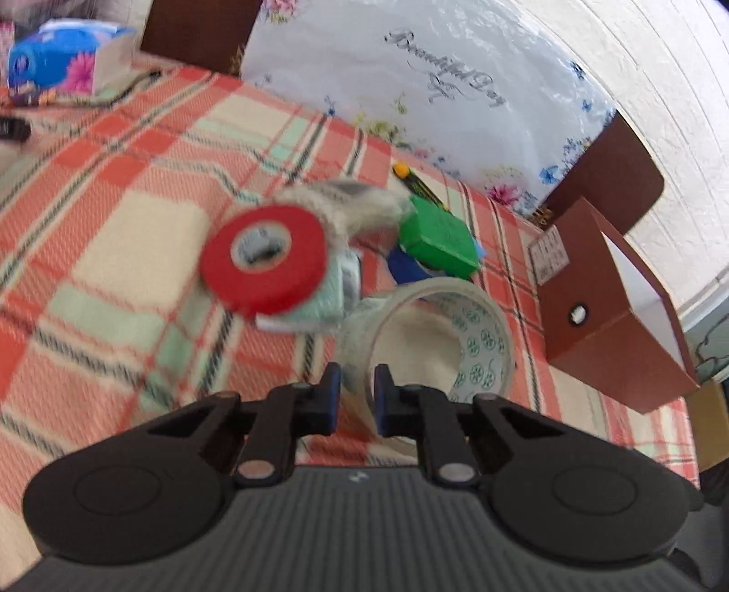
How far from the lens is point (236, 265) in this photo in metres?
0.174

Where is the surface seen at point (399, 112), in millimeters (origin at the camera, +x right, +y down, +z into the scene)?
(55, -226, 382)

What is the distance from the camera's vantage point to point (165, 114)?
0.800ft

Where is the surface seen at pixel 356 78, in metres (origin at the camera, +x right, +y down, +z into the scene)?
(0.001, -0.258, 0.351)

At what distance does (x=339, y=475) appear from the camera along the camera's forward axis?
0.061 metres

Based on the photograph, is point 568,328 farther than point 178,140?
Yes

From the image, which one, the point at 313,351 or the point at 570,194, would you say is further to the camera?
the point at 570,194

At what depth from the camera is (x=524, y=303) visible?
0.320m

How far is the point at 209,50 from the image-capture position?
321mm

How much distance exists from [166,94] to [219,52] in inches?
4.75

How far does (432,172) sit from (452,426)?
0.374 metres

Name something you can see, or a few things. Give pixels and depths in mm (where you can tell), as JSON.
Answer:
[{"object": "red tape roll", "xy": [264, 259], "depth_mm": 177}, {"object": "clear tape roll", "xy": [433, 337]}]

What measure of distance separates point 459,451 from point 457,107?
414 millimetres

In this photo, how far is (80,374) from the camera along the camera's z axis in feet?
0.384

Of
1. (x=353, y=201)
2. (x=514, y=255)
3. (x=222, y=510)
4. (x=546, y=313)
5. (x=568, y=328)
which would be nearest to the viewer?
(x=222, y=510)

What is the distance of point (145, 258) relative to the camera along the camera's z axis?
0.168 metres

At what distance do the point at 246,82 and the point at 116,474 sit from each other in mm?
444

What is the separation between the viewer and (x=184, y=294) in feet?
0.554
